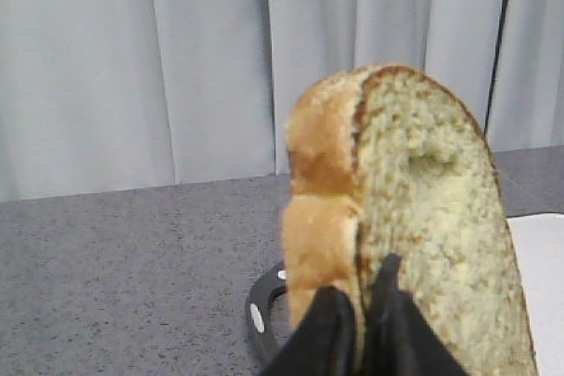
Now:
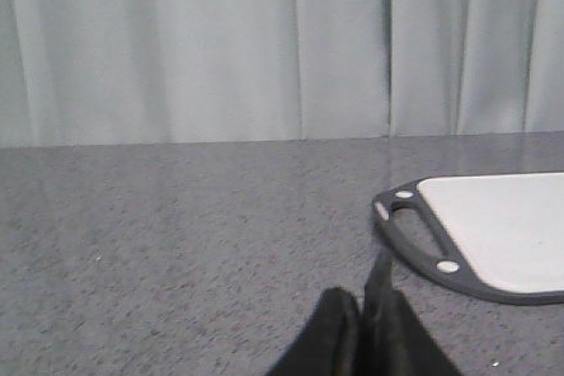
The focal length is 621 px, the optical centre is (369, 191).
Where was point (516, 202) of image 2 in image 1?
hidden
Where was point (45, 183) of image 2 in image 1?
out of view
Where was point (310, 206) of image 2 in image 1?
[177, 299]
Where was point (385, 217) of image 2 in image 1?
[260, 328]
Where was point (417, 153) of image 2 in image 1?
hidden
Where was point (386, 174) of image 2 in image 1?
[269, 237]
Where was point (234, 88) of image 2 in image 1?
[89, 134]
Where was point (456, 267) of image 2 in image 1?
out of view
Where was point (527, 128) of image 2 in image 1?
hidden
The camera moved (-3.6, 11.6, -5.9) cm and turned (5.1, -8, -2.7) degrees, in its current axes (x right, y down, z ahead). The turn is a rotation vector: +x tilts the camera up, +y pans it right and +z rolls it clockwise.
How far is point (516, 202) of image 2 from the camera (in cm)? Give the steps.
Same point in image 1: hidden, so can't triangulate
Depth ≈ 58.5 cm
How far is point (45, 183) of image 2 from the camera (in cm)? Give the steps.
Same point in image 1: out of view, so can't triangulate
Depth ≈ 63.3 cm
